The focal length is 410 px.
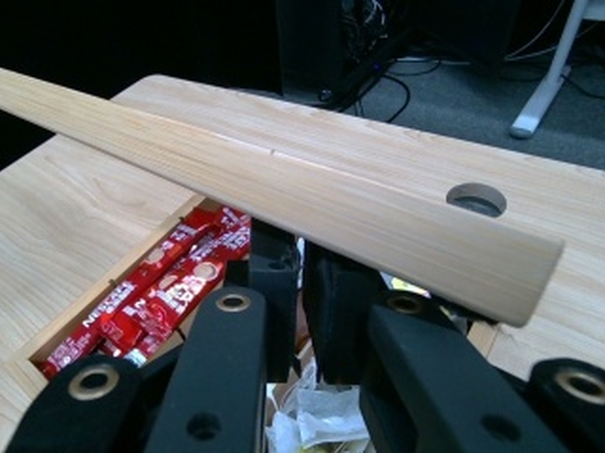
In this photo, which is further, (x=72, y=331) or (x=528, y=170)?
(x=528, y=170)

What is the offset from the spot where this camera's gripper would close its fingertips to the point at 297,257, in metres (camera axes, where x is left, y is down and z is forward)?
(-0.001, 0.000, -0.029)

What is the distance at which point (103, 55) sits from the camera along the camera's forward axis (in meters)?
1.01

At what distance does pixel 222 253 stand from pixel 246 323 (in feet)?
0.70

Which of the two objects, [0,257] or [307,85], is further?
[307,85]

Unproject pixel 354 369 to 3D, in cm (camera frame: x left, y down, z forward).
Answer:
(-1.0, 2.8, 8.3)

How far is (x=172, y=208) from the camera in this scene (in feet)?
1.40

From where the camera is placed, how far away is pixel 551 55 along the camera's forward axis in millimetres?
1720

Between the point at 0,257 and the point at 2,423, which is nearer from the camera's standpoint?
the point at 2,423

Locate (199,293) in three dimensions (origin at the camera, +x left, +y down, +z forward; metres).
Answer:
(0.065, 0.042, 0.252)

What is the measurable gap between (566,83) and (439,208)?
6.254 feet

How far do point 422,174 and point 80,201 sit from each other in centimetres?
37.9

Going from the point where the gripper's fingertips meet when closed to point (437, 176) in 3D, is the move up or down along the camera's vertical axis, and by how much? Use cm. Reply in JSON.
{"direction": "up", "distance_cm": 5.6}

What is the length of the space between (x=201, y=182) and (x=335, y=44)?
1565mm

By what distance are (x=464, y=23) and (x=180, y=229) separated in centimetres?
162.9

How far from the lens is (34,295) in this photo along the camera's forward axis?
0.37 m

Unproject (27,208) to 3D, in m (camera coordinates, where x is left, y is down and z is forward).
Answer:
(0.328, -0.021, 0.457)

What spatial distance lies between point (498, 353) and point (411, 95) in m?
1.57

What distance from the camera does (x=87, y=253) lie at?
15.58 inches

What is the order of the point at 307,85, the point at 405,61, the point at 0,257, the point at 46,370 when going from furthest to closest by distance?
the point at 405,61
the point at 307,85
the point at 0,257
the point at 46,370

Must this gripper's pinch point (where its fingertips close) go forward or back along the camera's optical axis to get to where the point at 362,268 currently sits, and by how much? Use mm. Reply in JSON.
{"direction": "back", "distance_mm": 34}

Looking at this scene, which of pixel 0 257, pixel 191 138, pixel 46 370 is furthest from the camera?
pixel 0 257

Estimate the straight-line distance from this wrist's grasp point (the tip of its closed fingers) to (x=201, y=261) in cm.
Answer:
17.3

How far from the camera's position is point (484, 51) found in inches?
59.51

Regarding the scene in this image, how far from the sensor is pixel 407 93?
171.5cm

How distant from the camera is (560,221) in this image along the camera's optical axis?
0.36m

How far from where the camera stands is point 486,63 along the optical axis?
1522 mm
